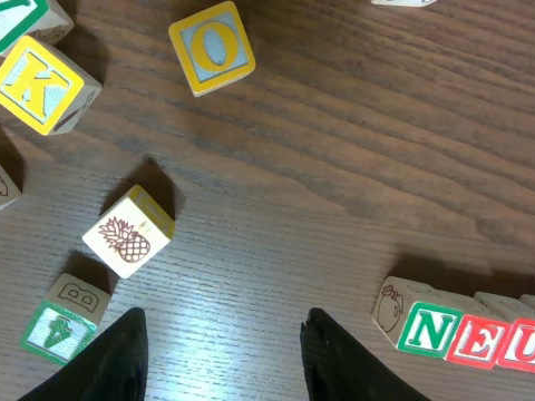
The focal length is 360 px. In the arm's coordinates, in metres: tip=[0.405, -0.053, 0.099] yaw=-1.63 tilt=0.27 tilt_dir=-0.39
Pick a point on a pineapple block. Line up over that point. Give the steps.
Pineapple block: at (132, 233)
Going straight down, the gripper lands at: (203, 222)
Gap right in the picture: about -0.034 m
Gap up in the picture: about 0.003 m
Picture right, in the arm's axes = (cos(yaw), sin(yaw)) = (cos(-1.63), sin(-1.63)) = (-0.059, -0.998)
Picture up, in the arm's axes = (-sin(yaw), cos(yaw)) = (0.998, -0.059)
Move = gap right * picture right + gap up * picture up = -0.034 * (-0.059, -0.998) + 0.003 * (0.998, -0.059) = (0.005, 0.034) m
New position = tip + move = (0.405, -0.053) + (0.005, 0.034) = (0.410, -0.019) m
Distance to move = sqrt(0.005^2 + 0.034^2) = 0.034 m
Lined up to begin with (within 0.02 m)? 0.034 >= 0.02, so no
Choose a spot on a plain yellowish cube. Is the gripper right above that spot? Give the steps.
Plain yellowish cube: at (42, 87)
Going straight down, the gripper lands at: (203, 222)
Gap right in the picture: about -0.068 m
Gap up in the picture: about 0.067 m
Picture right, in the arm's axes = (cos(yaw), sin(yaw)) = (cos(-1.63), sin(-1.63)) = (-0.059, -0.998)
Picture up, in the arm's axes = (-sin(yaw), cos(yaw)) = (0.998, -0.059)
Move = gap right * picture right + gap up * picture up = -0.068 * (-0.059, -0.998) + 0.067 * (0.998, -0.059) = (0.071, 0.064) m
New position = tip + move = (0.405, -0.053) + (0.071, 0.064) = (0.476, 0.011) m
Distance to move = sqrt(0.071^2 + 0.064^2) = 0.096 m
Lined up (within 0.02 m)? 0.096 >= 0.02, so no
